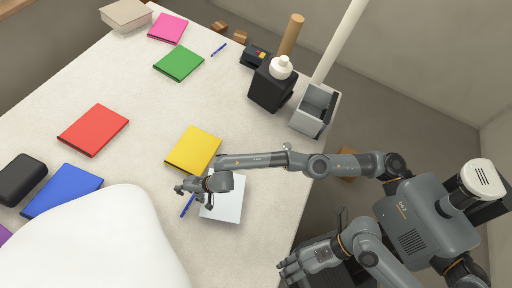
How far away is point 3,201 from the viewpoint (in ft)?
3.577

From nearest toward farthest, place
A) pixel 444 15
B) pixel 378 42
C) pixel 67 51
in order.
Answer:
pixel 67 51, pixel 444 15, pixel 378 42

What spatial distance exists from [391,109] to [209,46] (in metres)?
2.038

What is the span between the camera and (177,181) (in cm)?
135.2

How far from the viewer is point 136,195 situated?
3.935ft

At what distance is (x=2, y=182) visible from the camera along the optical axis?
1114 mm

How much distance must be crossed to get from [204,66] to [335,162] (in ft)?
3.151

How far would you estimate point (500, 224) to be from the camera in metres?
2.491

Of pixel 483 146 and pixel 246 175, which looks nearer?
pixel 246 175

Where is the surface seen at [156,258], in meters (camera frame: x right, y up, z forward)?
(-0.312, -0.359, 1.022)

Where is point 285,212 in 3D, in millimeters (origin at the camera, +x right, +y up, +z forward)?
(126, -293, 1395)

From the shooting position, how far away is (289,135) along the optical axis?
1644mm

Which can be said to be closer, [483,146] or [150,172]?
[150,172]

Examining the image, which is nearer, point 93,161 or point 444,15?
point 93,161

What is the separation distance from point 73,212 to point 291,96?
3.664ft

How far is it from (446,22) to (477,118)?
109.9 cm

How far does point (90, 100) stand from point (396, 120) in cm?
262.0

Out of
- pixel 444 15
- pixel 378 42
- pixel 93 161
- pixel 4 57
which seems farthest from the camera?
pixel 378 42

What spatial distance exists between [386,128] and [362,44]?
84.0cm

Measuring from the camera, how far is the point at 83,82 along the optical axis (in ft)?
4.972

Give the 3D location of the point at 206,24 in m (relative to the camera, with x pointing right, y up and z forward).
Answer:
(-0.483, 1.166, 3.178)

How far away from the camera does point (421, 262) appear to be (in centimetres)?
113.8

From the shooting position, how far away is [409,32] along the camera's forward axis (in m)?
2.875
